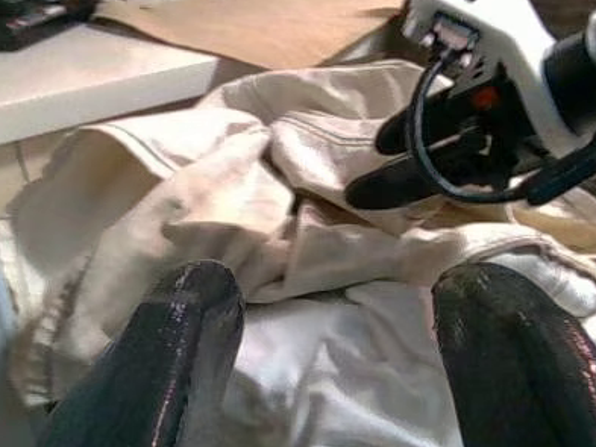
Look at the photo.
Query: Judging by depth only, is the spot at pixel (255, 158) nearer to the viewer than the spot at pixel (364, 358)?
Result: No.
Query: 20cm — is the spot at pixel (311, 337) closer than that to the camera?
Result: No.
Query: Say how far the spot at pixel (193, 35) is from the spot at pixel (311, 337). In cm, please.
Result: 46.8cm.
